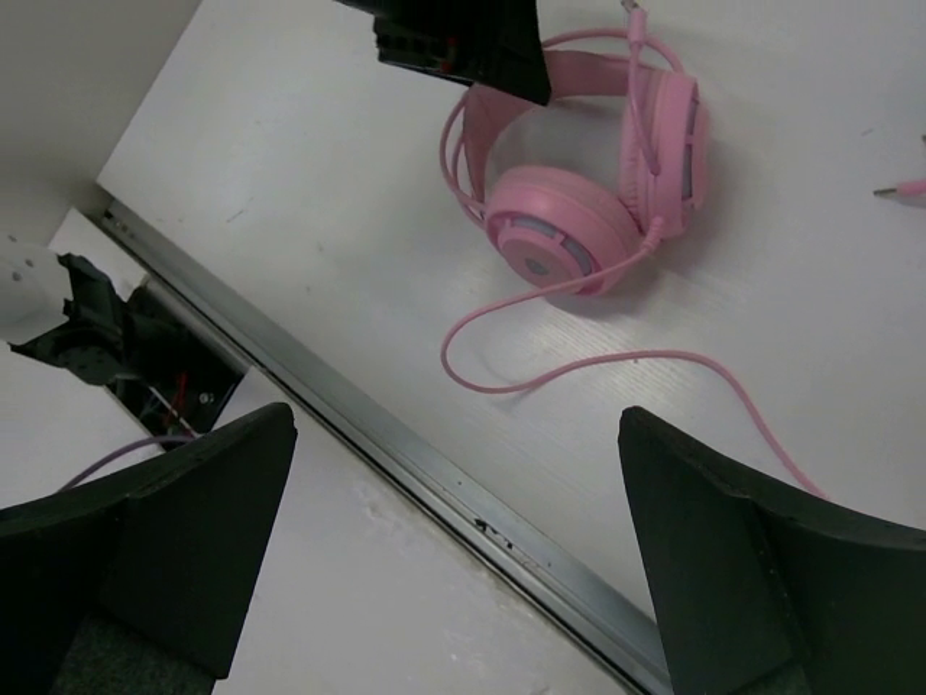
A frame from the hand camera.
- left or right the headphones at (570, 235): Right.
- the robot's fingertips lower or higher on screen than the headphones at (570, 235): Lower.
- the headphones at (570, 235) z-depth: 13.4 inches.
